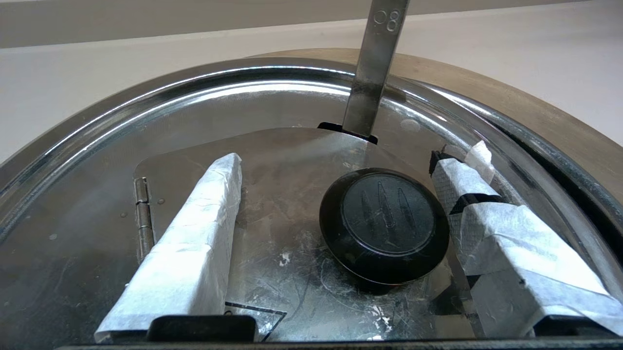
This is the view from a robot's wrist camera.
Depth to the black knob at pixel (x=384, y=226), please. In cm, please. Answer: 9.7cm
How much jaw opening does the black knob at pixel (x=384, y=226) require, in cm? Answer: 3.9cm
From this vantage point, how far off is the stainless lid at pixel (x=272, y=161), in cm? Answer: 12.5cm
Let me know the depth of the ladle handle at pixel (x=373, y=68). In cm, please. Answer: 13.5cm
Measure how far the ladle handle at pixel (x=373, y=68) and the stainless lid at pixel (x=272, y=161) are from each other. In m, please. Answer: 0.059m
